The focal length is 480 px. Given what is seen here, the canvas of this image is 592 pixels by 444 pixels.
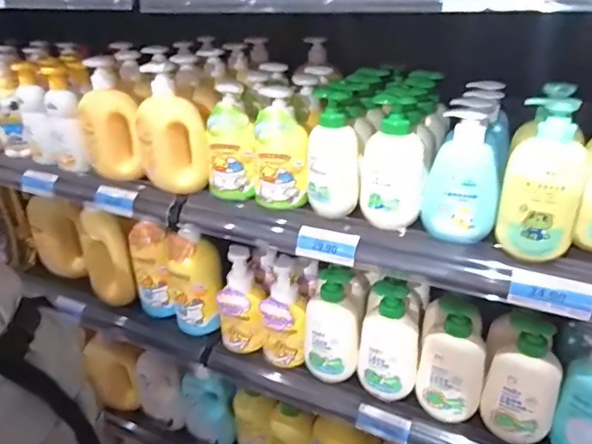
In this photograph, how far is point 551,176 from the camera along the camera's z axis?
48.9 cm

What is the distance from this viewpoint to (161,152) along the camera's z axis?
712 mm

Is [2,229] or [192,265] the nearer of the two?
[192,265]

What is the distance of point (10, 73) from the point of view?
813 mm

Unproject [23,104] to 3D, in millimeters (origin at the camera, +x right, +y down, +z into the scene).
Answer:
(-477, -205, 835)

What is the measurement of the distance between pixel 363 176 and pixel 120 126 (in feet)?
1.341

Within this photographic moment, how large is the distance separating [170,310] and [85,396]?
226 millimetres

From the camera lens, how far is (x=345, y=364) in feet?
2.437

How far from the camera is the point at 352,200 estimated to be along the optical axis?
0.619m

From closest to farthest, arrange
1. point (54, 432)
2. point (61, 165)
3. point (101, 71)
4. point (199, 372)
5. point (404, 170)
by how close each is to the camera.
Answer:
point (404, 170) < point (54, 432) < point (101, 71) < point (61, 165) < point (199, 372)

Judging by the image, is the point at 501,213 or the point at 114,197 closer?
the point at 501,213

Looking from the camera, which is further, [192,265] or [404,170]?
[192,265]

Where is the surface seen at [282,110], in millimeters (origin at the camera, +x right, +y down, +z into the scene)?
(-18, -146, 625)

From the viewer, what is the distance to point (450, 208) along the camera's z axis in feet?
1.810

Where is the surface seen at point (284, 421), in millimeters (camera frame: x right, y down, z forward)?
(-23, 390, 931)

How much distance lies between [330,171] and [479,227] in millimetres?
193

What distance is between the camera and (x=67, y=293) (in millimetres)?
1109

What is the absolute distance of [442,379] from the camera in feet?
2.207

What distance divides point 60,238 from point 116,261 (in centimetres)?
19.2

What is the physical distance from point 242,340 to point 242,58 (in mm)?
501

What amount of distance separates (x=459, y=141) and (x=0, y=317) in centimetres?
62.2

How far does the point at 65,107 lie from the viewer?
2.571 feet

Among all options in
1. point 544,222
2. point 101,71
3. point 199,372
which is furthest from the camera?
point 199,372
